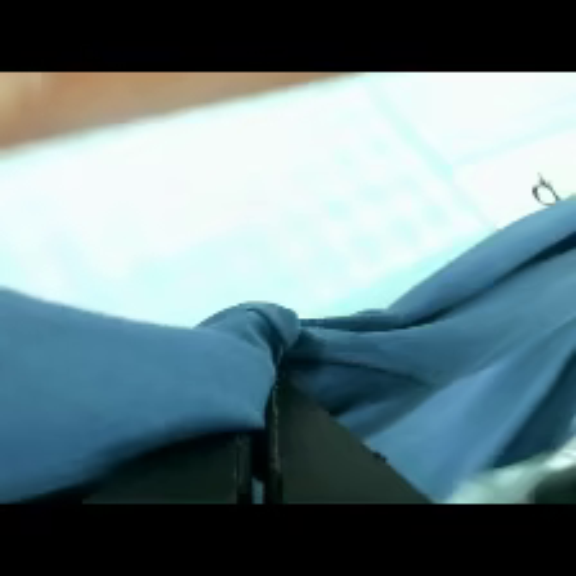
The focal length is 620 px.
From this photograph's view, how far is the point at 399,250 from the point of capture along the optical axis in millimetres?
886

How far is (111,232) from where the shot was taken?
0.74 metres

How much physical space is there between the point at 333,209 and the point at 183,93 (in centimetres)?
27.8

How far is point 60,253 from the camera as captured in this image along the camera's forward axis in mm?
706

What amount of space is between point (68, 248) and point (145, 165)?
17.0cm

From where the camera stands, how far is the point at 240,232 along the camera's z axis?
2.656 ft

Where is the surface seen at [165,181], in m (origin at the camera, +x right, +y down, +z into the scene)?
(-0.135, -0.154, 0.815)

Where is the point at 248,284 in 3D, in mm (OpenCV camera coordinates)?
(-25, -17, 770)

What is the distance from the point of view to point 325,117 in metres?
0.98

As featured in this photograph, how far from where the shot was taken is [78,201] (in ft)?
2.47

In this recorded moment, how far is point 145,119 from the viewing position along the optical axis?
0.86 metres

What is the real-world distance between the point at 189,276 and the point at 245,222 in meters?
0.12

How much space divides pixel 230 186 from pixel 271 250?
0.11 m

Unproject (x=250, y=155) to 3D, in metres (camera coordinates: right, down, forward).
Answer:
(-0.026, -0.205, 0.889)

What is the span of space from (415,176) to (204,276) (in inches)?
16.44

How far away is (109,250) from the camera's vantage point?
0.73m

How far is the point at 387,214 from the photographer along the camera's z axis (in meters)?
0.92

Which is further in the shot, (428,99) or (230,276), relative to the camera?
(428,99)

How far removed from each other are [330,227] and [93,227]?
0.32m

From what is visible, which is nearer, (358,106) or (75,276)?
(75,276)
